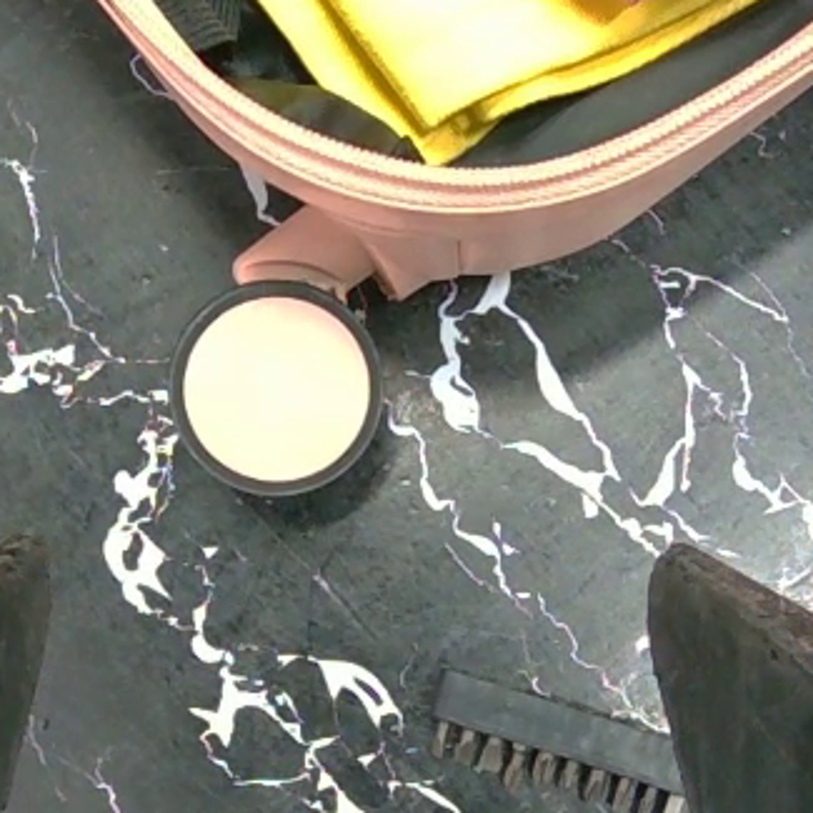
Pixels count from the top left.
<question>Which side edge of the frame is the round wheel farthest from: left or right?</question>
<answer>right</answer>
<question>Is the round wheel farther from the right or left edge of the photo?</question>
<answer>right</answer>
